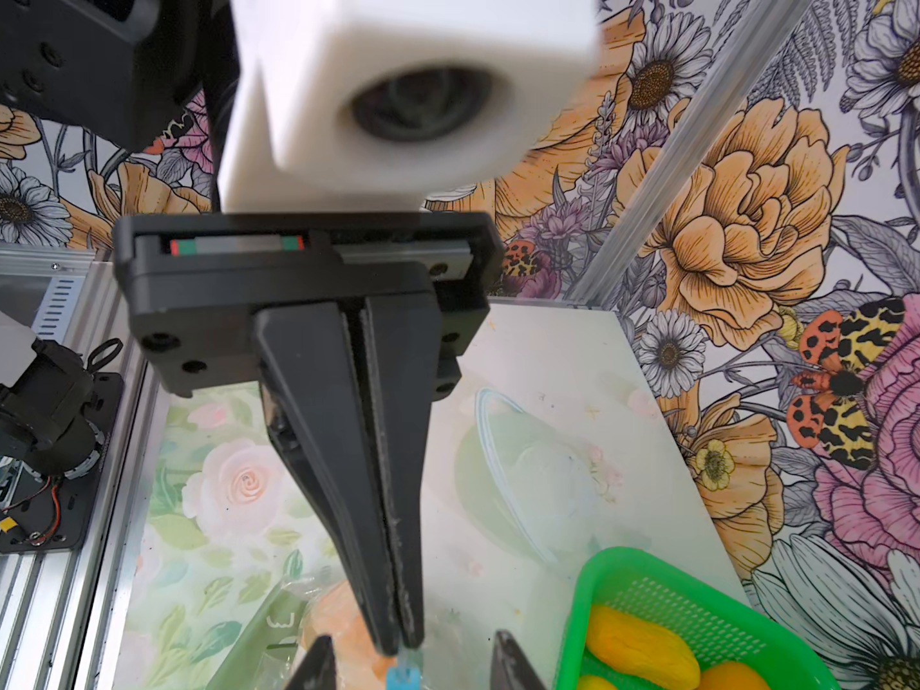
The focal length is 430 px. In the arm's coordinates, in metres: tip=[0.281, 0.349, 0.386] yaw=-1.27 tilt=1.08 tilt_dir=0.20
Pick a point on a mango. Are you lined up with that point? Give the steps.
Mango: at (632, 645)
Where the gripper would land if lowered straight down: (406, 657)
Offset right in the image ≈ 0.286 m
Offset up in the image ≈ 0.051 m
Image right, in the arm's axes = (cos(yaw), sin(yaw)) = (cos(-1.27), sin(-1.27)) = (0.296, -0.955)
Image up, in the arm's axes = (-sin(yaw), cos(yaw)) = (0.955, 0.296)
Move = offset right × image right + offset up × image up = 0.286 × (0.296, -0.955) + 0.051 × (0.955, 0.296) = (0.133, -0.258) m
New position = tip + move = (0.281, 0.349) + (0.133, -0.258) = (0.414, 0.091) m
Distance to move = √(0.133² + (-0.258)²) = 0.290 m
Lined up (within 0.02 m)? 0.290 ≥ 0.02, so no
